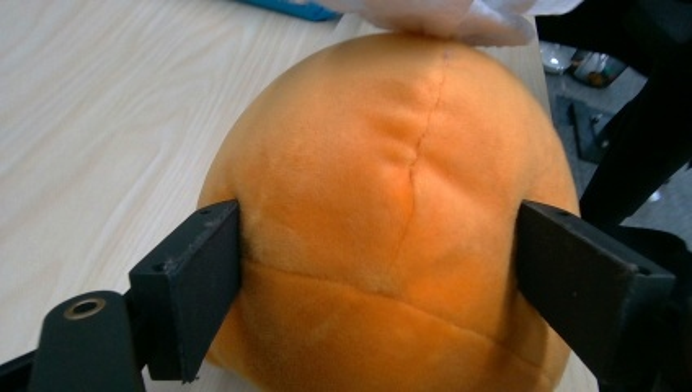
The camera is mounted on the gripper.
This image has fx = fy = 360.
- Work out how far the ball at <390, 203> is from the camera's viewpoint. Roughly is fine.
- about 8 cm
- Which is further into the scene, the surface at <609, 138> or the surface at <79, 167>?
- the surface at <609, 138>
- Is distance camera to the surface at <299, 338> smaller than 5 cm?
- no
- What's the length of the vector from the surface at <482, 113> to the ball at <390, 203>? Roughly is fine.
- about 3 cm
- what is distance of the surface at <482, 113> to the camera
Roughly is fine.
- about 9 cm
